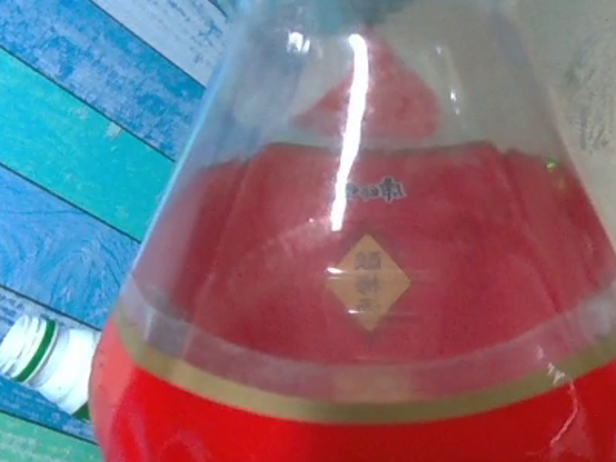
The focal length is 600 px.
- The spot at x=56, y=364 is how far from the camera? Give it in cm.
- 37.0 cm
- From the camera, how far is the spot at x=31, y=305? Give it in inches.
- 22.4 in
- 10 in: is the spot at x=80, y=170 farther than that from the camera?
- Yes
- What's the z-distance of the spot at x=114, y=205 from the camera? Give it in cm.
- 62.4 cm
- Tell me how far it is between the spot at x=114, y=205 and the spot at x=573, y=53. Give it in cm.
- 44.5 cm
